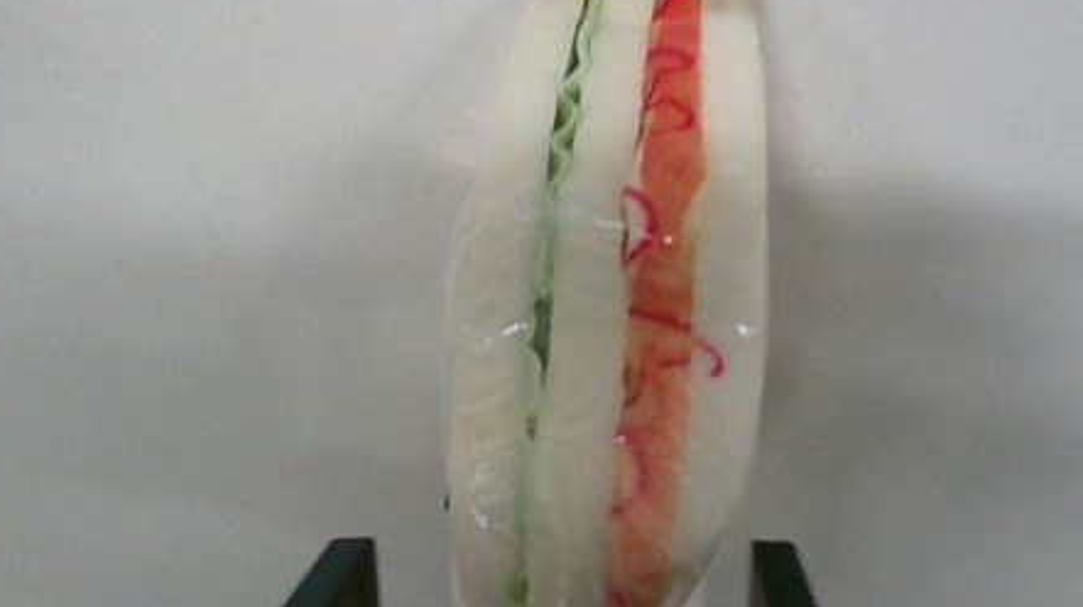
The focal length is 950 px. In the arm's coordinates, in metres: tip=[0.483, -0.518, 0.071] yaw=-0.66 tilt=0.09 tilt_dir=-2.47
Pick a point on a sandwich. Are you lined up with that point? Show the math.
Sandwich: pixel (608, 334)
Going straight down, the gripper lands at: (568, 576)
Offset right in the picture ≈ 0.008 m
Offset up in the picture ≈ 0.044 m
Picture right, in the arm's axes = (cos(yaw), sin(yaw)) = (cos(-0.66), sin(-0.66)) = (0.790, -0.613)
Picture up, in the arm's axes = (-sin(yaw), cos(yaw)) = (0.613, 0.790)
Move = offset right * picture right + offset up * picture up = 0.008 * (0.790, -0.613) + 0.044 * (0.613, 0.790) = (0.033, 0.030) m
New position = tip + move = (0.483, -0.518) + (0.033, 0.030) = (0.516, -0.488) m
Distance to move = sqrt(0.033^2 + 0.030^2) = 0.045 m
Lined up (within 0.02 m)? 0.045 >= 0.02, so no
